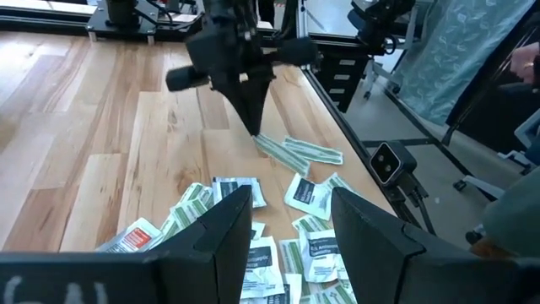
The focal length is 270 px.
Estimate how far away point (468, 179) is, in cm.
167.6
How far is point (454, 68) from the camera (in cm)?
203.4
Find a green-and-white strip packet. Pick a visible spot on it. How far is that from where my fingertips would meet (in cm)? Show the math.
Where the fingertips would meet: at (297, 202), depth ≈ 11.0 cm
Green-and-white strip packet: at (315, 153), depth ≈ 39.7 cm
Forward = object depth − fingertip depth = 39.7 − 11.0 = 28.7 cm
Right of the fingertips ≈ 5.4 cm
Down from the fingertips ≈ -2.0 cm
Total distance = √(forward² + right² + down²) = √(28.7² + 5.4² + (-2.0)²) = 29.3 cm
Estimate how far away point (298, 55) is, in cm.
29.1
